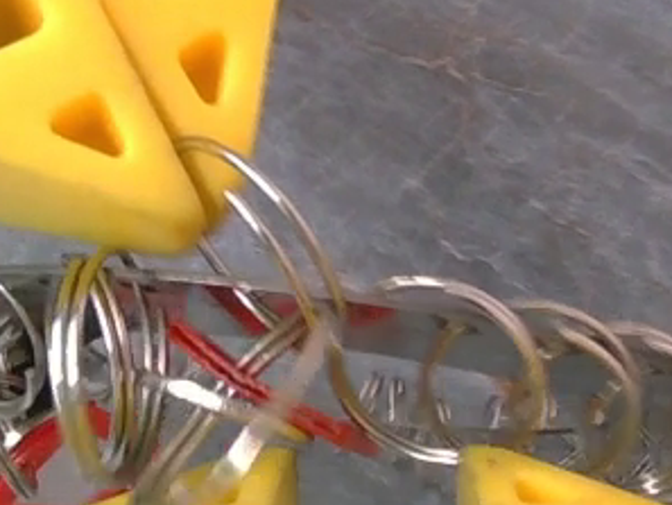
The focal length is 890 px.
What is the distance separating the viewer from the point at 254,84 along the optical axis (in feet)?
0.273

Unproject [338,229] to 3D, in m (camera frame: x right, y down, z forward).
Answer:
(0.001, -0.007, 0.275)

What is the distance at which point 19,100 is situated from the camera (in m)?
0.073

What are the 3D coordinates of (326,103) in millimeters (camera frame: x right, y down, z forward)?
(-3, -52, 302)

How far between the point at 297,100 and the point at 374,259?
70mm

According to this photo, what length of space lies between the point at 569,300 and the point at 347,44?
0.125 m

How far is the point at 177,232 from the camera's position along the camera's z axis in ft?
0.272

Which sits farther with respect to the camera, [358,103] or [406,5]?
[406,5]

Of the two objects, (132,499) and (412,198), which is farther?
(412,198)

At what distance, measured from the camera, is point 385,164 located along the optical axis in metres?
0.286

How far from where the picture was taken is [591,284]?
0.257 m

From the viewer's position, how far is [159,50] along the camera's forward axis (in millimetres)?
78

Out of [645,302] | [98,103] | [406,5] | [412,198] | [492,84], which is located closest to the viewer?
[98,103]

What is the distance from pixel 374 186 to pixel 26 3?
0.210 metres

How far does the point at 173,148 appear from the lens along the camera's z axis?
0.080 m

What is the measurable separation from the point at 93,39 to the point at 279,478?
4.3 centimetres

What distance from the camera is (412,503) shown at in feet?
0.753

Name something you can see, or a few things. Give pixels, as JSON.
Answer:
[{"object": "loose ring", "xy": [200, 458]}, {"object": "keyring", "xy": [618, 390]}]
